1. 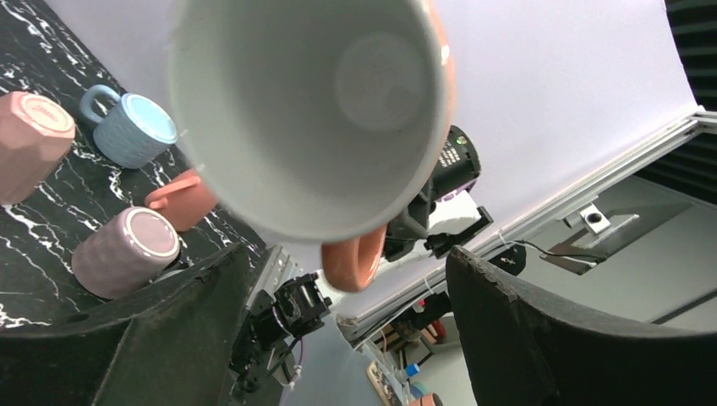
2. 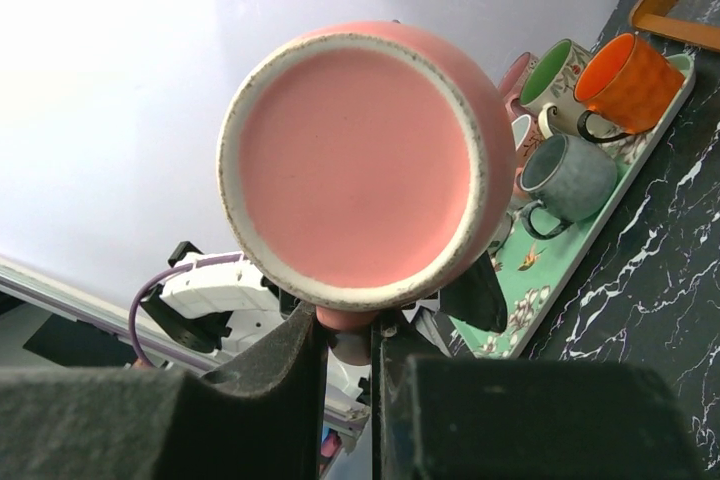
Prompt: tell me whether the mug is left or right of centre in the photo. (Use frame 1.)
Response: left

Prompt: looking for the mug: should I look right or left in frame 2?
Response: right

